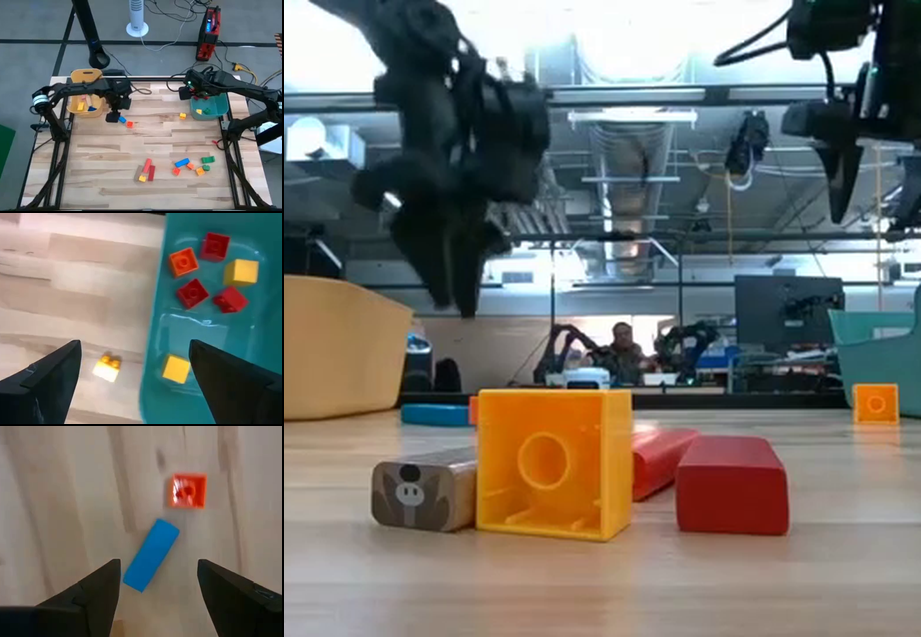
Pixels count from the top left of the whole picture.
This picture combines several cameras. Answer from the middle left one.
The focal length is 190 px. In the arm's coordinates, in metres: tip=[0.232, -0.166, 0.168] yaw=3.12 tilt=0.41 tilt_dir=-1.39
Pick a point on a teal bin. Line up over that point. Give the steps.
Teal bin: pixel (281, 319)
Going straight down, the gripper lands at: (140, 334)
Gap right in the image ≈ 0.185 m
Gap up in the image ≈ 0.023 m
Image right, in the arm's axes = (cos(yaw), sin(yaw)) = (cos(3.12), sin(3.12)) = (-1.000, 0.022)
Image up, in the arm's axes = (-sin(yaw), cos(yaw)) = (-0.022, -1.000)
Move = gap right × image right + gap up × image up = 0.185 × (-1.000, 0.022) + 0.023 × (-0.022, -1.000) = (-0.186, -0.019) m
Goal = tip + move = (0.232, -0.166) + (-0.186, -0.019) = (0.046, -0.185) m
Length of the move = √((-0.186)² + (-0.019)²) = 0.187 m
Lined up to begin with (within 0.02 m)? 0.187 ≥ 0.02, so no
